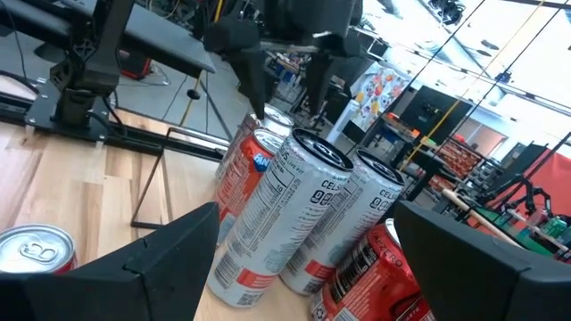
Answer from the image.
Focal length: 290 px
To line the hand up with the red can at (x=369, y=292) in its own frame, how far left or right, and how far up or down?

Right by 2.4 inches, down by 4.9 inches.

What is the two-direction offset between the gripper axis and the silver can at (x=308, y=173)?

Right by 0.3 inches, down by 0.9 inches.

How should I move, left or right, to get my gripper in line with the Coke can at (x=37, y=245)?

Left.

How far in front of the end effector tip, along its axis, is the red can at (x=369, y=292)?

Approx. 3.4 inches.

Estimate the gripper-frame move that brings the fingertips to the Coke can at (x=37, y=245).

Left by 8.3 inches, down by 3.6 inches, forward by 3.9 inches.

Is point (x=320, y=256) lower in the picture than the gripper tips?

Yes.

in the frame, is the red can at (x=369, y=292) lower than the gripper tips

Yes.

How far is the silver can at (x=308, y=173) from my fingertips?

Approx. 3.6 inches.

